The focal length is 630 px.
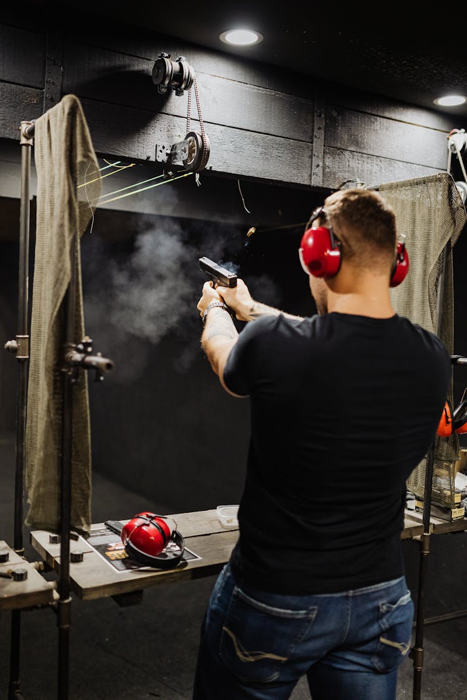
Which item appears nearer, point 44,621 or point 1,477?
point 44,621

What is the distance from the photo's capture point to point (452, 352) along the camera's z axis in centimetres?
299

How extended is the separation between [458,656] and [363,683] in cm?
263

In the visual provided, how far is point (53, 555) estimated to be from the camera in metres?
2.24

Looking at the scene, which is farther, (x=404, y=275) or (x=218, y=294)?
(x=218, y=294)

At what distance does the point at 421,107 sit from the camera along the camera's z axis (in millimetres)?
3834

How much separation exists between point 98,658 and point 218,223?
3519 millimetres

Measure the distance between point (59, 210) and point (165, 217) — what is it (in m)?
3.90

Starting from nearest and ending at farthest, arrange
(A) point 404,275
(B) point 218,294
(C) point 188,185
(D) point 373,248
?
(D) point 373,248 < (A) point 404,275 < (B) point 218,294 < (C) point 188,185

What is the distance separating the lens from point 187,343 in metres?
6.19

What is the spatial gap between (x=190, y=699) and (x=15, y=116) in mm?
2995

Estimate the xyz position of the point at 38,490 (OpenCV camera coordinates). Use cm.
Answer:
(-58, 42, 187)

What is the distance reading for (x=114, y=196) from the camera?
4898 millimetres

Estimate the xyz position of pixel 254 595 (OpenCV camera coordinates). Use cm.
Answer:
(5, 60, 152)

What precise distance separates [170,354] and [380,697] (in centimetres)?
503

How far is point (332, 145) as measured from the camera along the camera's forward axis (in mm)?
3541

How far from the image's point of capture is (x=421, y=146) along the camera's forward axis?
389cm

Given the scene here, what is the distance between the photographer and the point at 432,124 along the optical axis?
388 centimetres

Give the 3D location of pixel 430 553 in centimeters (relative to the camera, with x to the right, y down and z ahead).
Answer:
(136, 140, 432)

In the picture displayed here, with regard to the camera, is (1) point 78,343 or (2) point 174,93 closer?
(1) point 78,343

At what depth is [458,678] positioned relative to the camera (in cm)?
350

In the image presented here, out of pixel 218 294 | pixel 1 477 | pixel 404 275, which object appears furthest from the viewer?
pixel 1 477

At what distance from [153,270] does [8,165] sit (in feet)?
7.13
